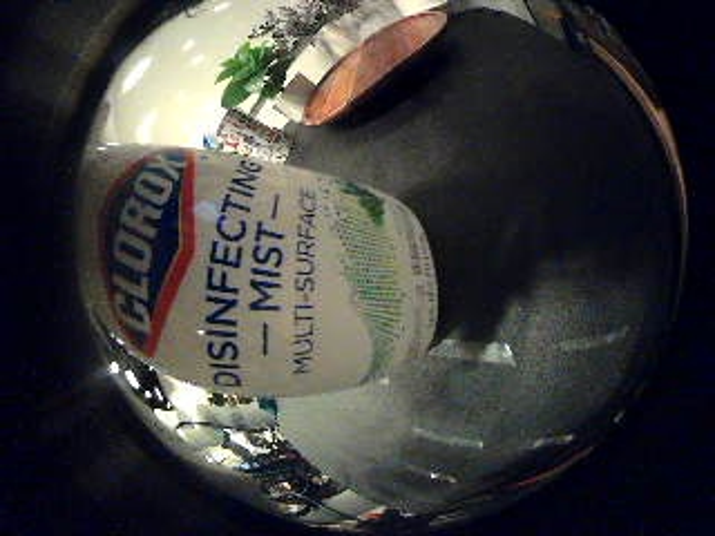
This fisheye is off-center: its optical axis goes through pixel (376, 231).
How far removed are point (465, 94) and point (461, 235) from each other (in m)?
0.122

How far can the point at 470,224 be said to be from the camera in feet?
0.287

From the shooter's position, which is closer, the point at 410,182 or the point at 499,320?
the point at 499,320

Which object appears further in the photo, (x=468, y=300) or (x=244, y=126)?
(x=244, y=126)

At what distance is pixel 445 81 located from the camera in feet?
0.414

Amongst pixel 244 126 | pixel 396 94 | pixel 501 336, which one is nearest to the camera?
pixel 501 336

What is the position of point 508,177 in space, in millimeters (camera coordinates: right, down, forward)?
(73, -28, 80)

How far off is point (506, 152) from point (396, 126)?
0.102 metres

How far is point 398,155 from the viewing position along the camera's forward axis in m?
0.134

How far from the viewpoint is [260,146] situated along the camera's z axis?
0.287m

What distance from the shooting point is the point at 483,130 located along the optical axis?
0.095 meters

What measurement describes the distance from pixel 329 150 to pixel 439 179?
0.550ft

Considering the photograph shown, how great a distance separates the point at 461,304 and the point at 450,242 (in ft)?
0.116

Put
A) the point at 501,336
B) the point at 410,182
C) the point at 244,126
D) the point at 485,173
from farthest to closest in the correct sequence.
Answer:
1. the point at 244,126
2. the point at 410,182
3. the point at 485,173
4. the point at 501,336

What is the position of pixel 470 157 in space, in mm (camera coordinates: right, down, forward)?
(58, -45, 97)

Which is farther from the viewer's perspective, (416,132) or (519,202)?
(416,132)

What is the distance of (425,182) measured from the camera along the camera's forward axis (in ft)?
0.368

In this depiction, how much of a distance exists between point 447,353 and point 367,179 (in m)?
0.143

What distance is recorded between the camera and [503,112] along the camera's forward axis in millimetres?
87

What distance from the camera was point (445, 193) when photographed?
102 millimetres

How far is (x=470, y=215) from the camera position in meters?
0.089

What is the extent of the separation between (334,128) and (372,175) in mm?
147

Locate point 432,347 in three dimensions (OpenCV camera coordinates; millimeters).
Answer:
(29, 69, 80)
